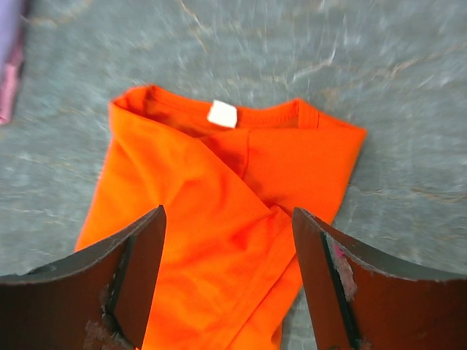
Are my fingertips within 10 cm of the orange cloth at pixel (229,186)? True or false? true
